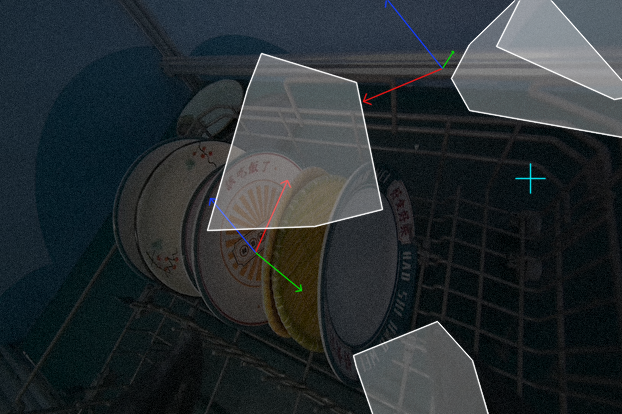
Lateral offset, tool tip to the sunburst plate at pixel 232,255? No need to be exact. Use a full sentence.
Measured left/right from the fingertips, the sunburst plate at pixel 232,255 sits 8 cm to the left.
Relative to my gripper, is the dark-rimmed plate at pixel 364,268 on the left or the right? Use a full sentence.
Compared with the jaws, the dark-rimmed plate at pixel 364,268 is off to the right.
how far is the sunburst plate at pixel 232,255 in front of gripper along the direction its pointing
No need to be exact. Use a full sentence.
The approach depth from the fingertips to the sunburst plate at pixel 232,255 is about 17 cm.
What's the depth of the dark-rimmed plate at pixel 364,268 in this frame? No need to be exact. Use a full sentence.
The dark-rimmed plate at pixel 364,268 is at a depth of 27 cm.
